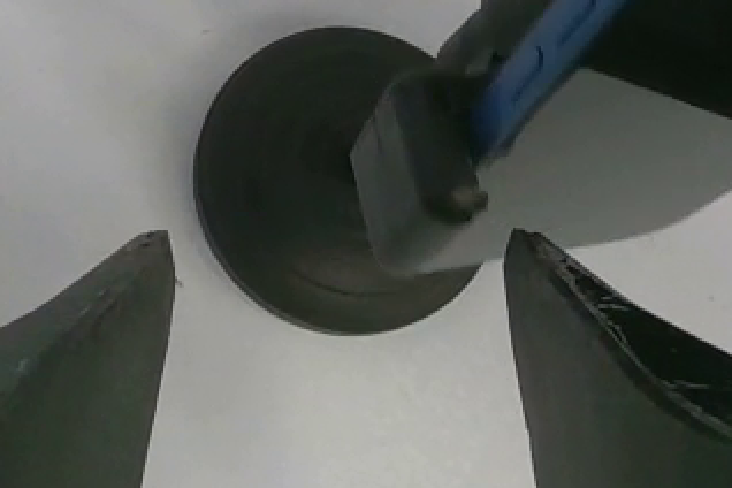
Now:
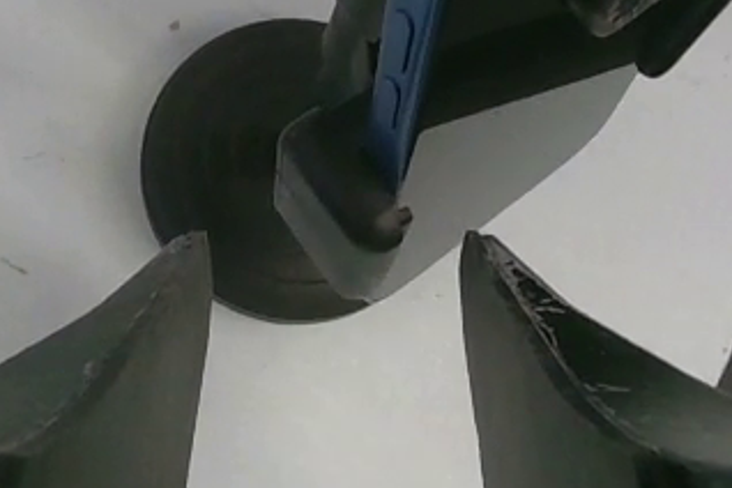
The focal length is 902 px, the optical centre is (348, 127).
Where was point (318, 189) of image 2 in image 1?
moved
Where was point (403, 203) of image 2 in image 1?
moved
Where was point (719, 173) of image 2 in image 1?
out of view
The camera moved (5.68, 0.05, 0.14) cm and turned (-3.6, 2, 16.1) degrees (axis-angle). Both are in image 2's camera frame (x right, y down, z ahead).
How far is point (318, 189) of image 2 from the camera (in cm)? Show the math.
Match in image 1: it moved, so can't triangulate
Depth by eye ~ 13.9 cm
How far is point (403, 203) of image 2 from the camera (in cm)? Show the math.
Match in image 1: it moved, so can't triangulate
Depth by eye ~ 14.0 cm
